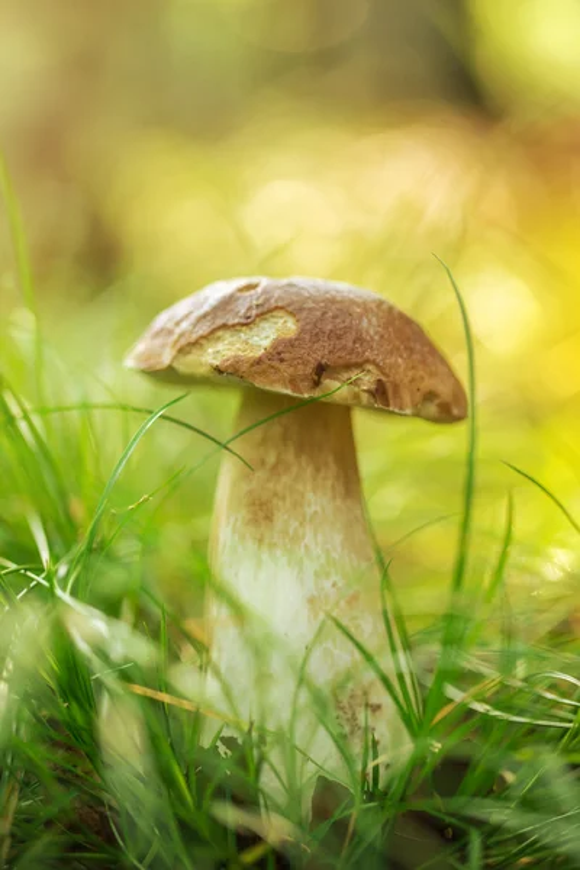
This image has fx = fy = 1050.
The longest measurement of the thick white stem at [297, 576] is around 10.2 cm.
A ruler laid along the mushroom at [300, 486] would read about 13.1 cm.
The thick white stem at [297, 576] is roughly 4.4 cm across.
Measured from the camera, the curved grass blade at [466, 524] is 23.7 cm away.
